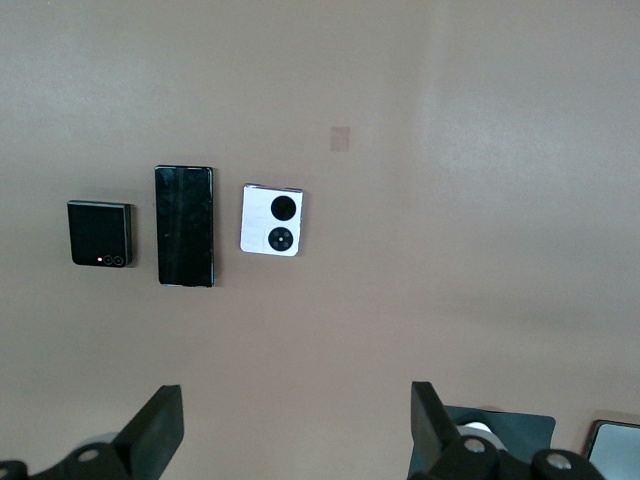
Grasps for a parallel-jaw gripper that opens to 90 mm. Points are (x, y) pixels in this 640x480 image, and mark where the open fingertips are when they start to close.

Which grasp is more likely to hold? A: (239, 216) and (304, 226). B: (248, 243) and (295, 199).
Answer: A

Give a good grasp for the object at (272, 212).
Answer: [[237, 217], [306, 224]]

